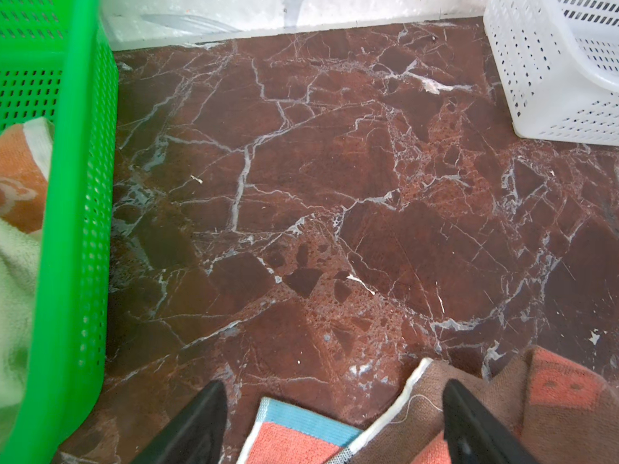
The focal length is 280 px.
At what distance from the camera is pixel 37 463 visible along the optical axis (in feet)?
0.37

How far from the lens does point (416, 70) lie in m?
0.33

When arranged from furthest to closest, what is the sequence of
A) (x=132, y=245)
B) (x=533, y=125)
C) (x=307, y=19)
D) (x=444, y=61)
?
1. (x=307, y=19)
2. (x=444, y=61)
3. (x=533, y=125)
4. (x=132, y=245)

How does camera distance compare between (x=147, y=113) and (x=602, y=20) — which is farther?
(x=602, y=20)

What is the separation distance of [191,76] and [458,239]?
0.31m

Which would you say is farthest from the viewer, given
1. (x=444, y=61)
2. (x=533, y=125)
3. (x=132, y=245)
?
(x=444, y=61)

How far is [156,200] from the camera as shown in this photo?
0.25 m

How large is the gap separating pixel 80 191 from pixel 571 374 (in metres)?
0.31

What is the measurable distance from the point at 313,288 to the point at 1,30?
13.47 inches

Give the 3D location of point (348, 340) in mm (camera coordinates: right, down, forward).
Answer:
(32, 81, 222)

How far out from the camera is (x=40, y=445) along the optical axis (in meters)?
0.11

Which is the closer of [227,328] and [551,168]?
[227,328]

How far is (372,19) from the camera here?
387mm

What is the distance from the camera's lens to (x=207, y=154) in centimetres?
27.3

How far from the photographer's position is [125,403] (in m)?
0.20

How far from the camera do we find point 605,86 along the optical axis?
19.8 centimetres

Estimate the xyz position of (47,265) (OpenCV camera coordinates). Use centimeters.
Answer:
(-11.3, 1.4, 13.4)

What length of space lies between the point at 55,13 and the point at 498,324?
46.0 cm

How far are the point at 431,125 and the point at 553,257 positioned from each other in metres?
0.18

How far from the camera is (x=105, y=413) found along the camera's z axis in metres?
0.20

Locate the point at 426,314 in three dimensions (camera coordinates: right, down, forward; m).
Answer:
(0.101, 0.066, 0.233)

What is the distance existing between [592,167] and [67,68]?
1.589 feet

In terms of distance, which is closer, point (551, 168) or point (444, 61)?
point (551, 168)
